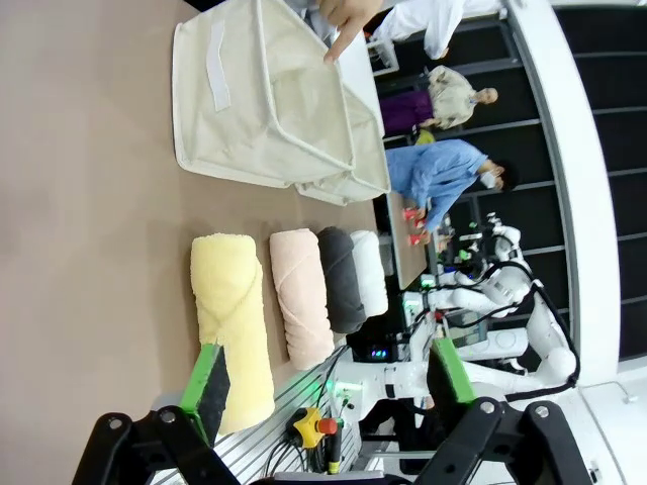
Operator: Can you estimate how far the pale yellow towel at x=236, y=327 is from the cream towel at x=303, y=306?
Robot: About 0.2 meters.
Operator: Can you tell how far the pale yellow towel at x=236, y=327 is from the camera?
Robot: Approximately 0.4 meters.
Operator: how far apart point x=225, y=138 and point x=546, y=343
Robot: 1.0 meters
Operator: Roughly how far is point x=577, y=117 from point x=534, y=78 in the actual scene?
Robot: approx 0.7 meters
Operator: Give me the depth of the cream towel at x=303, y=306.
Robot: Roughly 0.5 meters.
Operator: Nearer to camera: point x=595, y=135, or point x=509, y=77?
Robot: Pretty sure it's point x=595, y=135.
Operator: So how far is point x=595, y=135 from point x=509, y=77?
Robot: Straight line: 1.3 meters.
